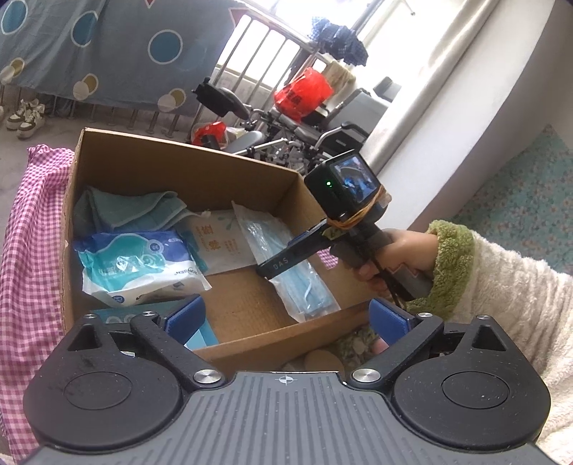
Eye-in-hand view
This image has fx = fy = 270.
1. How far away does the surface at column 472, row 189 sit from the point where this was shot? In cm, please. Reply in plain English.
From the lens, the surface at column 472, row 189 is about 115.3 centimetres away.
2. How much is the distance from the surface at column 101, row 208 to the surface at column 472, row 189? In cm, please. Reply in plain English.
A string stretched from the surface at column 101, row 208 to the surface at column 472, row 189 would measure 149.9 centimetres.
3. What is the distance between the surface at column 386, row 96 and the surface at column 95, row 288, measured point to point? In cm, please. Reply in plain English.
Taking depth into account, the surface at column 386, row 96 and the surface at column 95, row 288 are 187.5 centimetres apart.
